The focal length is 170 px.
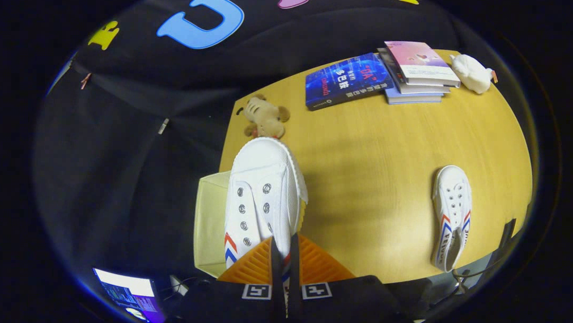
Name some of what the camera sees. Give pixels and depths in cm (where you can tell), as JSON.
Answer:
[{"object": "white plush toy", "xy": [472, 73]}, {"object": "white canvas shoe", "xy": [263, 194], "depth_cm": 14.0}, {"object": "lit screen", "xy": [131, 295]}, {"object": "small brown plush toy", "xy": [265, 117], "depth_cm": 54.9}, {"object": "cream storage box", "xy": [209, 226], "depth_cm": 39.9}, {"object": "wooden table", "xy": [377, 167], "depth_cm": 35.5}]

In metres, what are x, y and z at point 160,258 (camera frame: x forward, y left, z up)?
(0.611, 0.696, -0.591)

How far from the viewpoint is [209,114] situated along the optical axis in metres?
1.015

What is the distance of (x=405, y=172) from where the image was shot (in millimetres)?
313

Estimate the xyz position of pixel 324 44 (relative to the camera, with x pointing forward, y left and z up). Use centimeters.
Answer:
(54.3, -15.2, 54.8)

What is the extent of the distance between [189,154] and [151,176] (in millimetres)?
280

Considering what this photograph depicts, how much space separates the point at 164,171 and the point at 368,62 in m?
1.093

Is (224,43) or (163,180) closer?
(224,43)

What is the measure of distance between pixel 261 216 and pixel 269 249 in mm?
34

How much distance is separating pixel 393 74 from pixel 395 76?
0.021 metres

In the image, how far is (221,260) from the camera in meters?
0.387

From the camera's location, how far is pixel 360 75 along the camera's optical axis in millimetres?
402

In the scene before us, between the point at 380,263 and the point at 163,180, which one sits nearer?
the point at 380,263

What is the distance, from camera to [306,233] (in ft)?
1.258

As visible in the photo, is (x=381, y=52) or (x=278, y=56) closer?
(x=381, y=52)

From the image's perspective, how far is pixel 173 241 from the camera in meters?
0.712

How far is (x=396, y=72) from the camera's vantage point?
340 mm

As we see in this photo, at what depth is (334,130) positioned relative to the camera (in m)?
0.456
